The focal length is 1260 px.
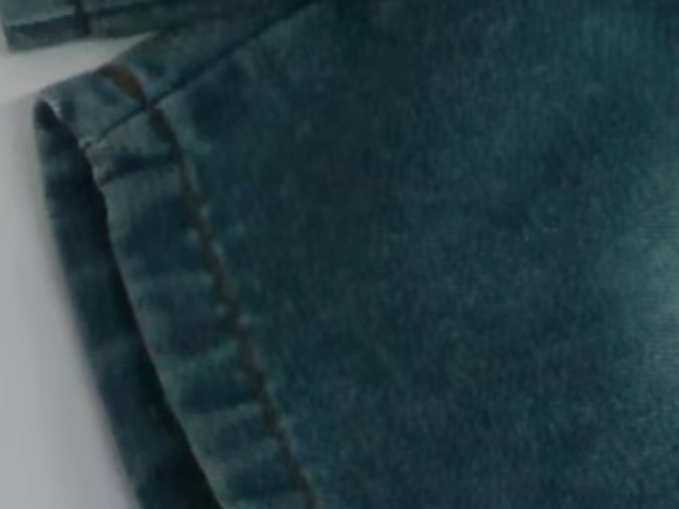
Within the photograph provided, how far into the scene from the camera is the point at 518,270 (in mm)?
241

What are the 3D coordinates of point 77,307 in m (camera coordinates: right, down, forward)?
(-0.050, 0.010, 0.237)

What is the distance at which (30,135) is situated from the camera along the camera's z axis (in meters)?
0.24

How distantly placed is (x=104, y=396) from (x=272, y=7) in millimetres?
82

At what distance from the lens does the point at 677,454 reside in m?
0.24

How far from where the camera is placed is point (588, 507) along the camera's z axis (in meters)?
0.23

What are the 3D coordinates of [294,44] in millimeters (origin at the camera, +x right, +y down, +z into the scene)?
(-9, -41, 245)

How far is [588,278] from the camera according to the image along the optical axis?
0.24 meters

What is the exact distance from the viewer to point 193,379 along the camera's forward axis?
234mm

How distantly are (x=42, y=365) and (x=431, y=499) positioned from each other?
0.251ft

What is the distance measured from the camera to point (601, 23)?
0.25 meters

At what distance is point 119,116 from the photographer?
0.776 ft

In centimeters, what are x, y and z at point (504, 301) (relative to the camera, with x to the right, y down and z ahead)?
(3.1, 0.9, 23.9)

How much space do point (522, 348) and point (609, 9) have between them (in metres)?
0.07

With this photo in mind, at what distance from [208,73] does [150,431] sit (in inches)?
2.74

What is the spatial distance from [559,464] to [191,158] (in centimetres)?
8.9

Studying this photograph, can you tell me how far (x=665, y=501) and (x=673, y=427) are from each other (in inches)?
0.53

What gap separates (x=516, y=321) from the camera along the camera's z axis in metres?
0.24
